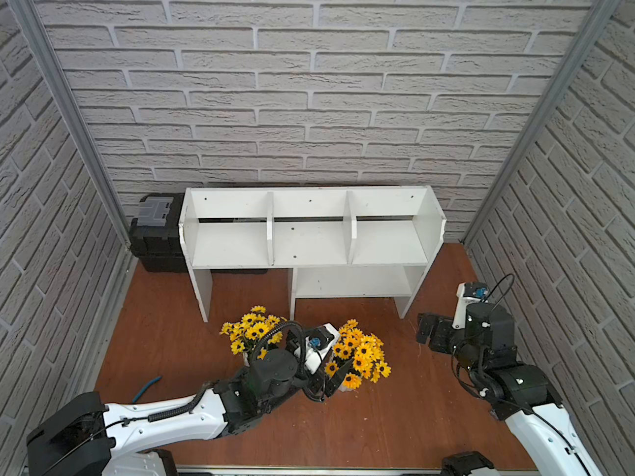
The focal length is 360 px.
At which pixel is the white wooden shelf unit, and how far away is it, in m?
(337, 240), 0.894 m
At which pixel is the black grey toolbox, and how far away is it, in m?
(154, 235), 1.026 m
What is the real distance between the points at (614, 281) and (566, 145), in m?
0.34
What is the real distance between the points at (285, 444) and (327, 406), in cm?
13.5
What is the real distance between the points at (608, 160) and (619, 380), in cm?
44.7
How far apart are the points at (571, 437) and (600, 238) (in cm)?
50.6
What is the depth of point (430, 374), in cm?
93.4
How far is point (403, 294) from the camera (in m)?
0.95
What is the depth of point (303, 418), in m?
0.86
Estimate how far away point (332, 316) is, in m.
1.04
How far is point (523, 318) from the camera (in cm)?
98.7
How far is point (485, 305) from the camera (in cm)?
58.4
